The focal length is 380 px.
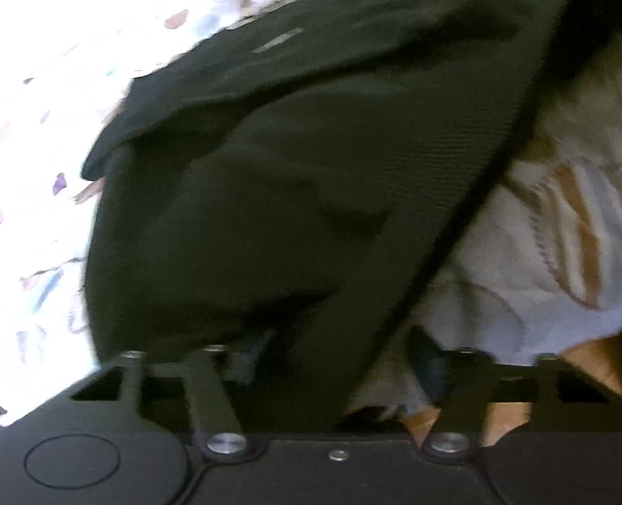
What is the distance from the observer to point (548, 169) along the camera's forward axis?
151 mm

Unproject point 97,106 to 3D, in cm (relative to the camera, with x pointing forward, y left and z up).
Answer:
(47.8, 32.7, 21.7)

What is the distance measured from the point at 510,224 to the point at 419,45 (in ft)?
0.56

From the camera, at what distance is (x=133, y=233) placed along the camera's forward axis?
216 millimetres

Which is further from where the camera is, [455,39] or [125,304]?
[455,39]

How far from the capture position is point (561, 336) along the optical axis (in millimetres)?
152

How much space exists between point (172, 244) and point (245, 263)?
0.162 feet

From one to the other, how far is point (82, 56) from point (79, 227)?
550mm

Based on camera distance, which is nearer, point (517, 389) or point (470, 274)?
point (517, 389)

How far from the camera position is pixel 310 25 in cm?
39.8

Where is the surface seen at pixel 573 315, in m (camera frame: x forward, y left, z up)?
(0.145, -0.121, -0.031)

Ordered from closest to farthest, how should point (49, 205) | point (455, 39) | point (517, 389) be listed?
point (517, 389) < point (455, 39) < point (49, 205)

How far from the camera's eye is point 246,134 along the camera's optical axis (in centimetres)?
22.7

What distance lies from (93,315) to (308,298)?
0.11 meters

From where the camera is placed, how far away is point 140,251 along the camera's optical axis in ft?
0.66

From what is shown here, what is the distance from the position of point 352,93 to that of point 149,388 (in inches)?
7.95

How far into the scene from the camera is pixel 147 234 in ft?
0.68

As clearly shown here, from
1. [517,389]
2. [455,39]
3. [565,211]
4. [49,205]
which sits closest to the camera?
[517,389]

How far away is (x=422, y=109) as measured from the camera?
0.18m

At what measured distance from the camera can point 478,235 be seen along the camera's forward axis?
0.15 metres

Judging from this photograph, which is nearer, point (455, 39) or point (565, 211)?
point (565, 211)

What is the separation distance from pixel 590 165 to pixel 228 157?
0.20 metres

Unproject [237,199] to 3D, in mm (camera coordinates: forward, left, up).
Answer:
(190, 38, 27)
